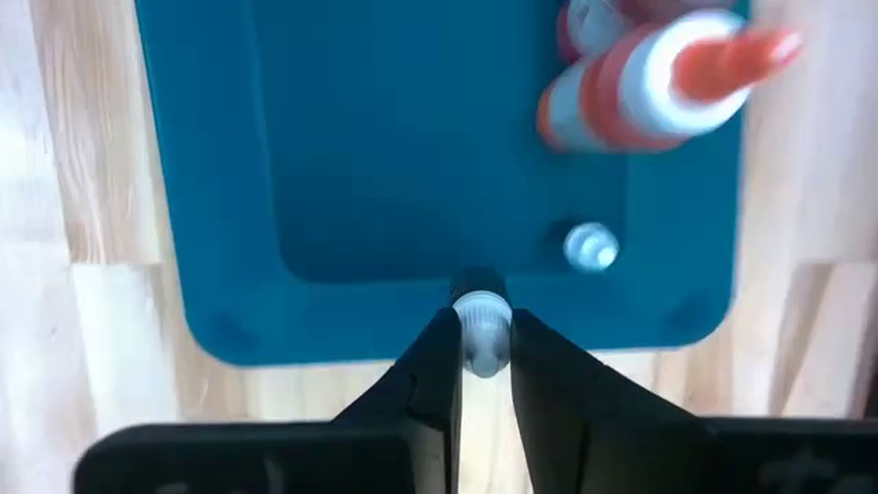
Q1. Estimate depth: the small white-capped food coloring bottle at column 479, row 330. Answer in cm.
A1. Roughly 9.9 centimetres.

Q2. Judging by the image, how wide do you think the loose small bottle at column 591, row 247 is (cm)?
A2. It's about 2.1 centimetres across.

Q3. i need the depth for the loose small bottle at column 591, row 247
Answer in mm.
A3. 174 millimetres.

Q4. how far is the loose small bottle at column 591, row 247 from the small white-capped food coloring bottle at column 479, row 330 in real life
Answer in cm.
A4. Just about 9.3 centimetres.

